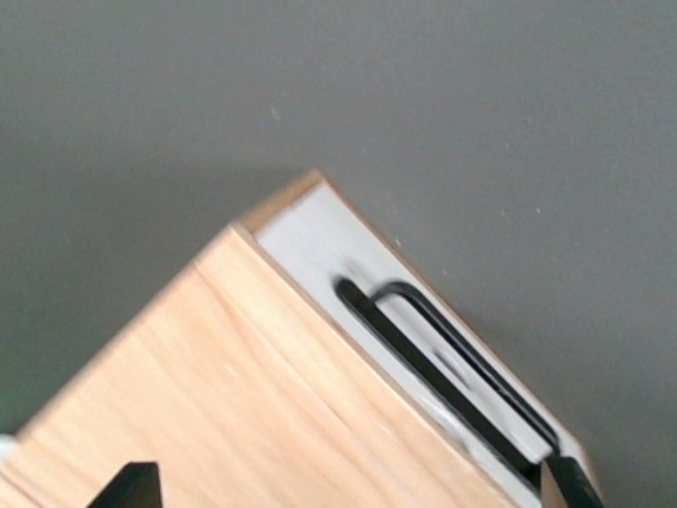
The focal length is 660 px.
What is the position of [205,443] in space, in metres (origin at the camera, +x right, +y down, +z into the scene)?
(-0.078, 0.111, 0.392)

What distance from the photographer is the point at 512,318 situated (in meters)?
0.554

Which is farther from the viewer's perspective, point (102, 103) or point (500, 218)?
point (102, 103)

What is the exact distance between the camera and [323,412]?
1.219 ft

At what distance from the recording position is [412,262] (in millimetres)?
557

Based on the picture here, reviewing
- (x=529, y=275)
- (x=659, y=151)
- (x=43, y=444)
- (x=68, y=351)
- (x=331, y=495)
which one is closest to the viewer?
(x=331, y=495)

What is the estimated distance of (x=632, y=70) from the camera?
0.484 metres

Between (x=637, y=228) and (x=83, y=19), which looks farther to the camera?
(x=83, y=19)

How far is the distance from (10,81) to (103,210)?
13.0 cm

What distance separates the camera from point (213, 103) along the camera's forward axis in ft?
1.810

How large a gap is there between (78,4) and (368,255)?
316mm

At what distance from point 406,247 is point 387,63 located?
0.496ft

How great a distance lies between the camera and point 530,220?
1.735ft

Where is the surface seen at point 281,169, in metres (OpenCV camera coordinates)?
(-0.047, -0.071, 0.556)

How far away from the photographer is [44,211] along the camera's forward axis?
607mm

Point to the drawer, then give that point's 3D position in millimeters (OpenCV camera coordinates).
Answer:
(416,350), at (50, 61, 413)

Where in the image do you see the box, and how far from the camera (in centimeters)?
(289,485), 38.9 centimeters

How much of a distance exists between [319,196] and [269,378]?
179mm

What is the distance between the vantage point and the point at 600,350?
0.548 m

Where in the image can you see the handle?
[448, 367]
